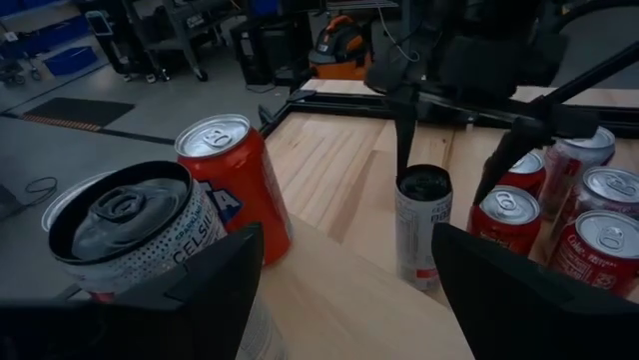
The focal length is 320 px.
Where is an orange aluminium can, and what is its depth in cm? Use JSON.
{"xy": [221, 146], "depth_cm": 21.8}
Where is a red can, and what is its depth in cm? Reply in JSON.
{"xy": [504, 220], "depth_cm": 31.1}
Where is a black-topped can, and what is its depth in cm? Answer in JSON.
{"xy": [422, 184], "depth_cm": 31.9}
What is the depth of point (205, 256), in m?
0.078
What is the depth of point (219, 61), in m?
3.765
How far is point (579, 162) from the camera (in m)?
0.371
